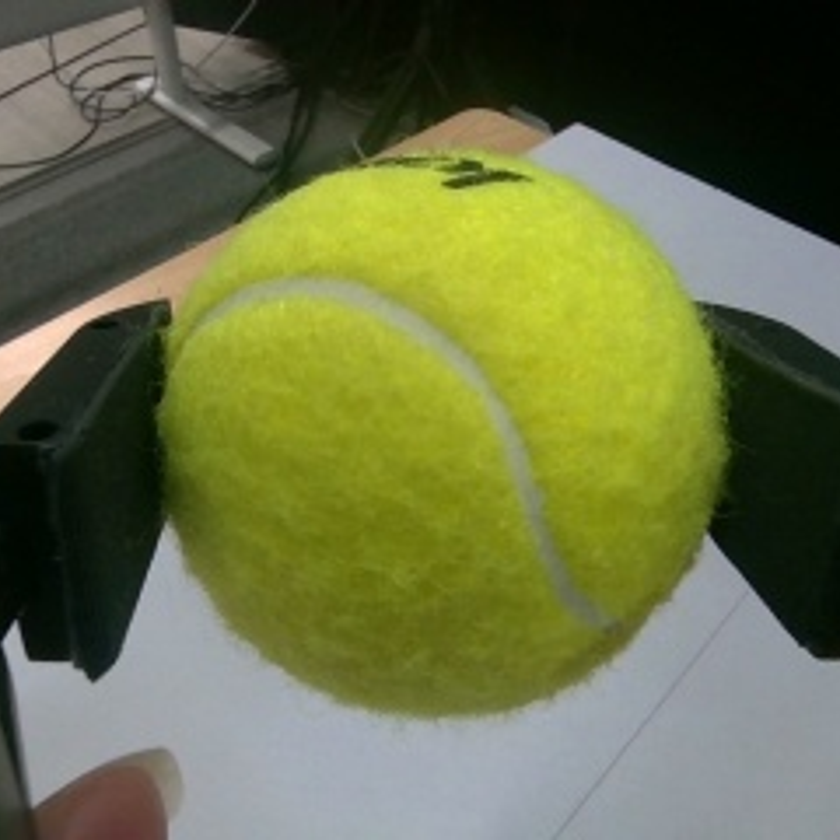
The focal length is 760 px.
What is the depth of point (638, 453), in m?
0.080
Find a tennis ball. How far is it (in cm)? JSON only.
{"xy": [442, 411], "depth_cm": 7.6}
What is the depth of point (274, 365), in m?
0.082
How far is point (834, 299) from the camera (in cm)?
48.0
